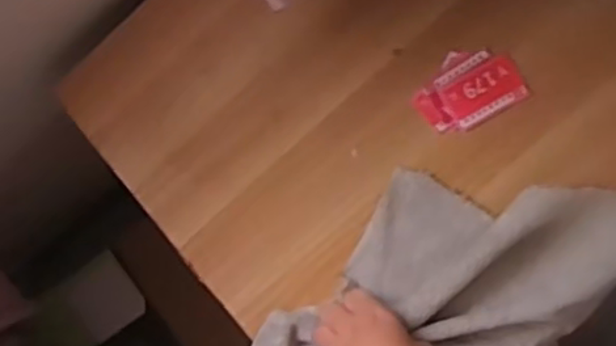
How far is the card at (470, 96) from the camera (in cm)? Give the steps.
Edges: (418, 112), (512, 61)
Physical size ~ 10.0 cm
Size in the image = sqrt((512 - 418)**2 + (112 - 61)**2) = 107 px
Focal length ~ 780 px
Distance = focal length * physical size / size in the image = 780 * 10.0 / 107 = 72.9 cm
